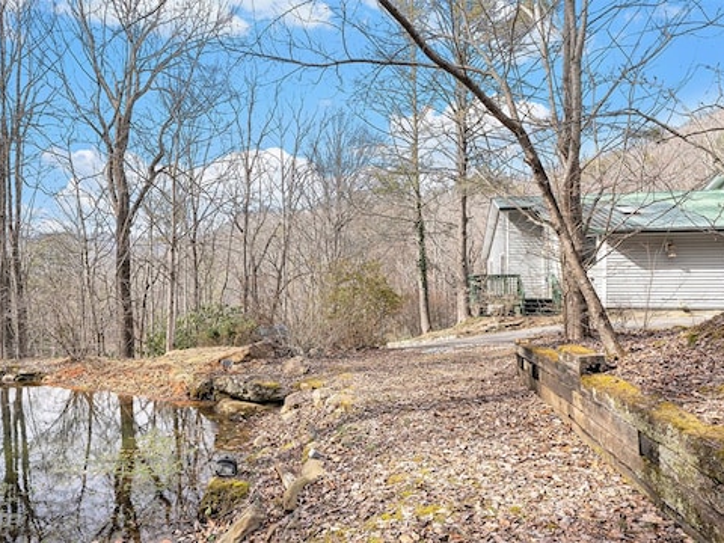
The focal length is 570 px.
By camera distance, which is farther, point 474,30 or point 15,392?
point 15,392

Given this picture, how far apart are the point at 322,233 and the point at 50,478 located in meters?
18.9

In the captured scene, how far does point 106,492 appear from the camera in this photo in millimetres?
5598

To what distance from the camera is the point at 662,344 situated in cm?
498

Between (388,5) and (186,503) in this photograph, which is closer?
(388,5)

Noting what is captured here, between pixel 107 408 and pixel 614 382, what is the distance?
843 centimetres

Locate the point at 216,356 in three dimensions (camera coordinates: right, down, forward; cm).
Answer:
(-293, 171, 1137)

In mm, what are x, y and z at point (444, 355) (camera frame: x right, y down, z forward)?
(1468, 1512, 10541)

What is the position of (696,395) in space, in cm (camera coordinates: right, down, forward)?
(188, 71, 342)

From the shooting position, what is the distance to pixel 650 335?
645 cm

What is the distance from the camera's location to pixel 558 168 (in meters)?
6.75

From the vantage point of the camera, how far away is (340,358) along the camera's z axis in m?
11.9

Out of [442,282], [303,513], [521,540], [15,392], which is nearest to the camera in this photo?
[521,540]

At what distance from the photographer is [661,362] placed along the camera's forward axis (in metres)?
4.35

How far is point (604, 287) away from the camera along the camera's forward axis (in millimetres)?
16862

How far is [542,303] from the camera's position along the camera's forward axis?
1810 cm

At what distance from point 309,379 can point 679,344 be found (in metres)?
5.75

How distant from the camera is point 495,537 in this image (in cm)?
292

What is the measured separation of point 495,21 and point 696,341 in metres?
3.65

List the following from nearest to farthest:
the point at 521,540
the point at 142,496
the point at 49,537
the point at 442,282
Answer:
the point at 521,540
the point at 49,537
the point at 142,496
the point at 442,282

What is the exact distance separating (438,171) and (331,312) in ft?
13.8

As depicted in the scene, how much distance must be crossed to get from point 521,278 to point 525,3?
42.4 feet

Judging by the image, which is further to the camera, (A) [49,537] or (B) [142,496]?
(B) [142,496]
